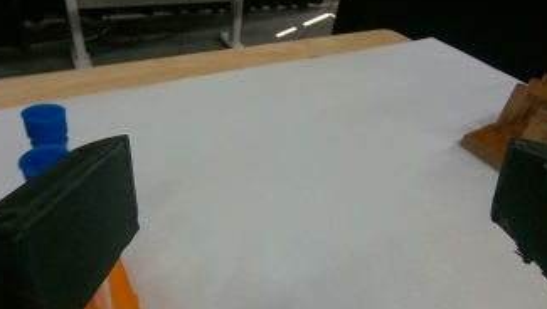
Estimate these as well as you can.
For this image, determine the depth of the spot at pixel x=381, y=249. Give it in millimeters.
about 270 mm

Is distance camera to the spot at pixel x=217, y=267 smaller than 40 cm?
yes

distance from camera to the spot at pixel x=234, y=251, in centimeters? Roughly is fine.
about 25 cm

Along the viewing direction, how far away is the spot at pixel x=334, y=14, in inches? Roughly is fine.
about 103 in

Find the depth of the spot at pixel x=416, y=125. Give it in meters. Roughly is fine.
about 0.41 m

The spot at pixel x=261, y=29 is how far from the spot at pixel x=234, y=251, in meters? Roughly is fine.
about 2.14 m

